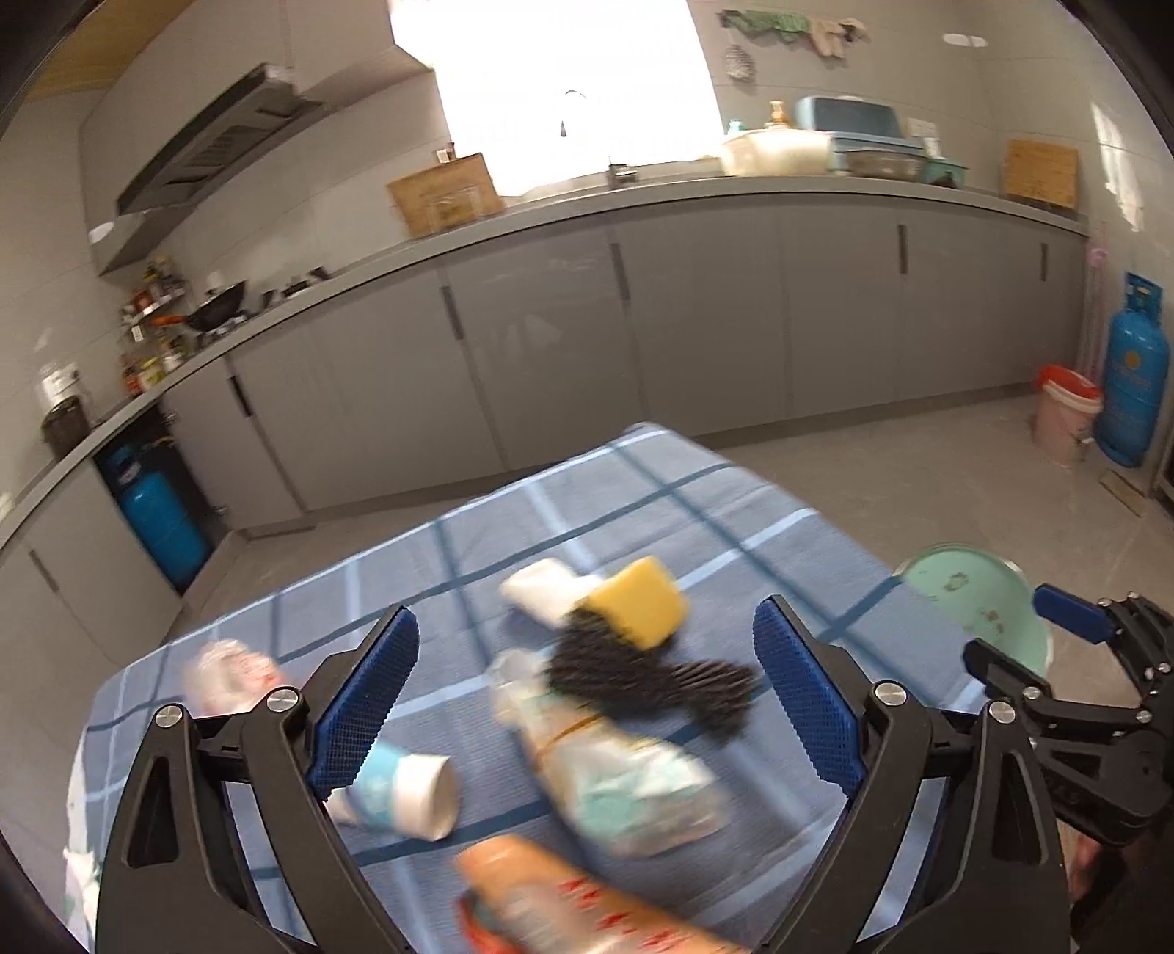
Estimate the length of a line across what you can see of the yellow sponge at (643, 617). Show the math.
True size ≈ 5.5 cm
Edges: (611, 577), (664, 643)
Apparent size = √((664 − 611)² + (643 − 577)²) = 85 px
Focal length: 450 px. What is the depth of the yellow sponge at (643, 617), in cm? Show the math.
Distance from the camera = focal length × true size / apparent size = 450 × 5.5 / 85 = 29.1 cm
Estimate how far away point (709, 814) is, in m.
0.15
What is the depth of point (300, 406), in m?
1.22
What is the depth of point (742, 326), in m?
1.10
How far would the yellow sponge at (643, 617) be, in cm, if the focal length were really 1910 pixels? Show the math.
Distance from the camera = focal length × true size / apparent size = 1910 × 5.5 / 85 = 123.6 cm
